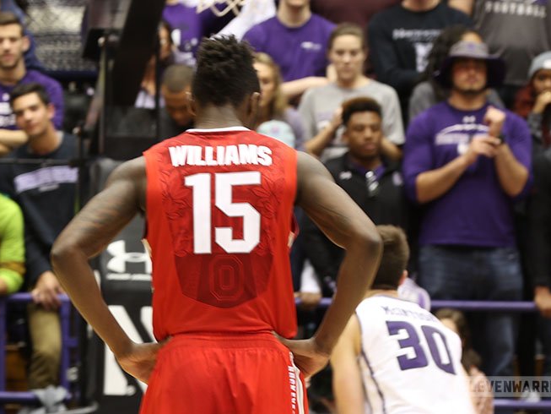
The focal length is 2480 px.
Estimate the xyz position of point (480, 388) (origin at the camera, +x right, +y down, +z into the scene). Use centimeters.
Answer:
(133, 118, 1610)

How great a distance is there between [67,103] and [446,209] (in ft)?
17.3

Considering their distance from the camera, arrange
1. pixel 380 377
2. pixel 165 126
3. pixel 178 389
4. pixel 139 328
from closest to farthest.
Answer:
pixel 178 389
pixel 380 377
pixel 139 328
pixel 165 126

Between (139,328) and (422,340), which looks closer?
(422,340)

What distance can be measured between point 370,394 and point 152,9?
12.9 feet

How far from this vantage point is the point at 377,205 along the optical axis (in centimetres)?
1815

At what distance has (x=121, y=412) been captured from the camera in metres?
15.3

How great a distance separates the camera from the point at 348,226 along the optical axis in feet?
28.9

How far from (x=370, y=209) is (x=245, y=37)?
126 inches

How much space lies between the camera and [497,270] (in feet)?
59.6

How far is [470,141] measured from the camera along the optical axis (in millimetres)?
18353

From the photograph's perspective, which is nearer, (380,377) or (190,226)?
(190,226)

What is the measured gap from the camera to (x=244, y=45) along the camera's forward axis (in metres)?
9.07

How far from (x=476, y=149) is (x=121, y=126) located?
320 centimetres

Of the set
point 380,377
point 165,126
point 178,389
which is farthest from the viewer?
point 165,126

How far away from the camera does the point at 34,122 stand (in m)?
19.1

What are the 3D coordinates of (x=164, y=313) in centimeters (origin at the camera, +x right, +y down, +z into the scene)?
(-40, 38, 894)

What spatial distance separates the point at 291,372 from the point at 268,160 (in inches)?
30.3

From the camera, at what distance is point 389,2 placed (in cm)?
2213

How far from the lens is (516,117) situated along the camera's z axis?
62.0 ft

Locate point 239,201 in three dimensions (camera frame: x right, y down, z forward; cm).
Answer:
(-13, -2, 877)

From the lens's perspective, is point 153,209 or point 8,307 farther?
point 8,307

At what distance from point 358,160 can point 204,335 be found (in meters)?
9.67
